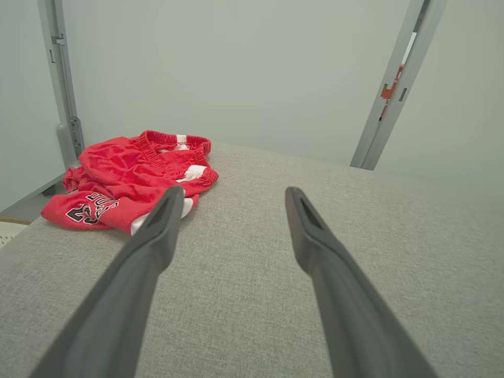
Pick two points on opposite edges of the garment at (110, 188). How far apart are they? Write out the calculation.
Real size ≈ 19.5 cm
Endpoints: (48, 203), (209, 166)
Size in pixels = √((209 - 48)² + (203 - 166)²) = 165 px
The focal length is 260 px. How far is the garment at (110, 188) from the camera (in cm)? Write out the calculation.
Distance from the camera = focal length × real size / size in pixels = 260 × 19.5 / 165 = 30.7 cm
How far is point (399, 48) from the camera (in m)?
0.63
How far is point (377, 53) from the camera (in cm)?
64.8
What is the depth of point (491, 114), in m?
0.65
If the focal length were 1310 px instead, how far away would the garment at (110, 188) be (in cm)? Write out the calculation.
Distance from the camera = focal length × real size / size in pixels = 1310 × 19.5 / 165 = 154.8 cm
